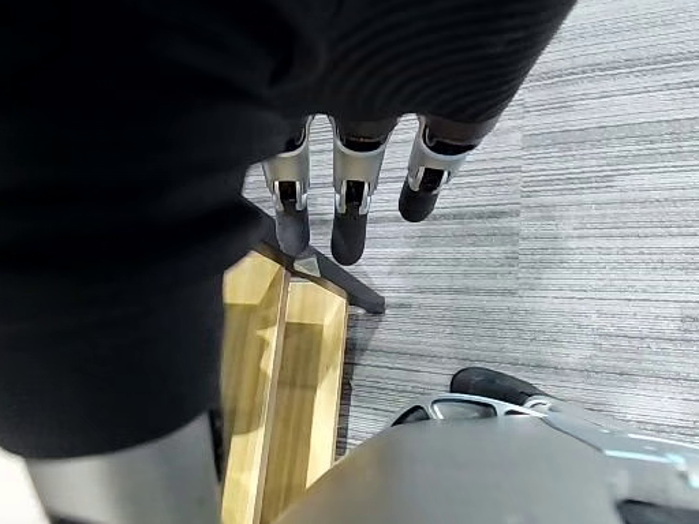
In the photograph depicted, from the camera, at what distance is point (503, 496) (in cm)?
8.3

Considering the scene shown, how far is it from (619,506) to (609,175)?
521 millimetres

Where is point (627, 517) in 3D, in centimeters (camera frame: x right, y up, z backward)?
(7.2, -6.6, -10.9)

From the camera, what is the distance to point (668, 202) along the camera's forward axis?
51.1cm

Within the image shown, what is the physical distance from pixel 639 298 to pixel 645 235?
0.076 metres

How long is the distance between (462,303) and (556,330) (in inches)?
4.37

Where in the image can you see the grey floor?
(608, 198)

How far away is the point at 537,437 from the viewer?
0.117 meters

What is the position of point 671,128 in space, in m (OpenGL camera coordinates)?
(0.389, 0.161, -0.526)

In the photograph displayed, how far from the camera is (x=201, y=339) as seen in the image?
2.04 inches

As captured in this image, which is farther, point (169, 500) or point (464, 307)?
point (464, 307)

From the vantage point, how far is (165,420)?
0.049 meters

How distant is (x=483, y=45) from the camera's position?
0.218 feet

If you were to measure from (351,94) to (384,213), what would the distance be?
0.530 meters

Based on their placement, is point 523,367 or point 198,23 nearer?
point 198,23

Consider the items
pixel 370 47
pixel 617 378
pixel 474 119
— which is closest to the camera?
pixel 370 47

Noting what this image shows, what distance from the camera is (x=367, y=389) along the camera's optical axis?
0.551 metres

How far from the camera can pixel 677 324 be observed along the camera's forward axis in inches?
19.05
